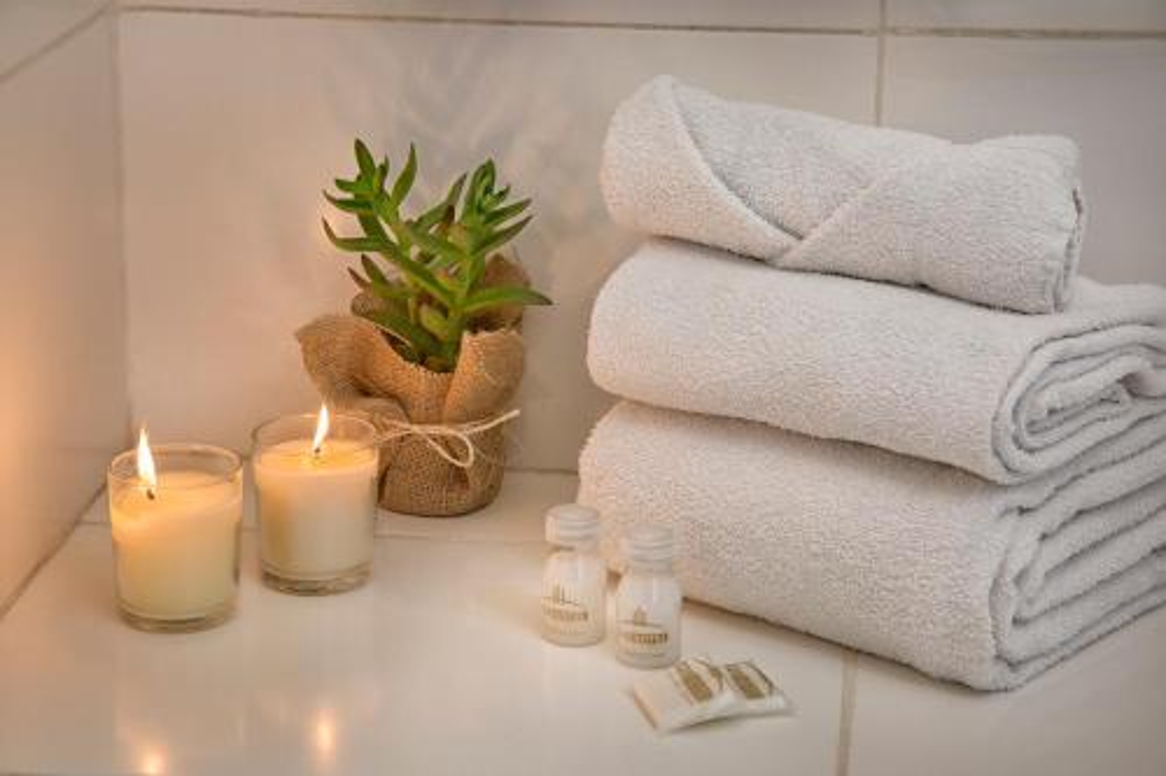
Q: Quick check: the burning candle seen at column 176, row 534 wider than 3 centimetres? Yes or no?
A: yes
Q: Could you tell me the width of the second white candle in glass seen at column 315, row 502?
A: My estimate is 5 centimetres.
Q: Please tell me how long the second white candle in glass seen at column 315, row 502 is.
A: Roughly 8 centimetres at its longest.
Q: How far should the jaws open to grab the small amenity bottle seen at column 574, row 576?
A: That'd be about 3 centimetres.
Q: What width must the gripper clear to close on the burlap wrapped pot seen at column 420, row 401?
A: 11 centimetres, roughly.
Q: The second white candle in glass seen at column 315, row 502 and the small amenity bottle seen at column 574, row 576: distance?
A: Just about 13 centimetres.
Q: How long is the burning candle seen at column 176, row 534 please?
A: Estimated 8 centimetres.
